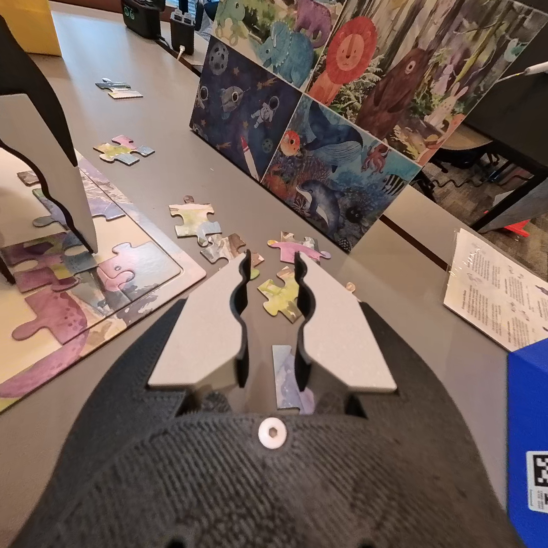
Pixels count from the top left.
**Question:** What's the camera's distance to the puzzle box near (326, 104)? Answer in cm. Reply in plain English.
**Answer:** About 24.7 cm.

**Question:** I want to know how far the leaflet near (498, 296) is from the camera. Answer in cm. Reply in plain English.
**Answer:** About 31.7 cm from the camera.

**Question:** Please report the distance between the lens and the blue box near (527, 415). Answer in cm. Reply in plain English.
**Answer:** Roughly 19.7 cm.

